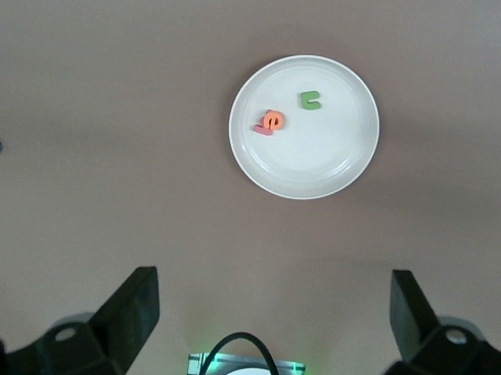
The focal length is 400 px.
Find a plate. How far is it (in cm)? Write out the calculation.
Location: (309, 158)
Opposite edges: (229, 127), (378, 127)
Size in pixels = 378 - 229 = 149 px
Actual size: about 19.7 cm
Depth = focal length * actual size / size in pixels = 400 * 19.7 / 149 = 52.9 cm
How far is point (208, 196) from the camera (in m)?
0.570
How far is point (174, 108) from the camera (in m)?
0.529
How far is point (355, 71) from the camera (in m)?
0.525
